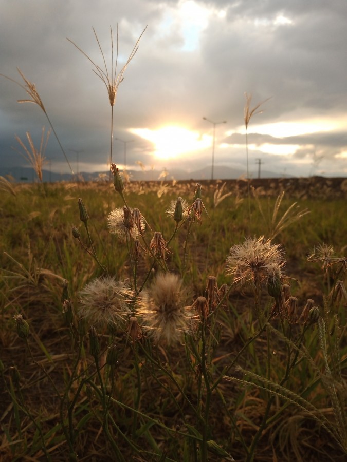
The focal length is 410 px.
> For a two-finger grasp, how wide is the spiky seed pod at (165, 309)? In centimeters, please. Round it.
2 centimeters
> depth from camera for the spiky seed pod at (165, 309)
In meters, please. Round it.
0.18 meters
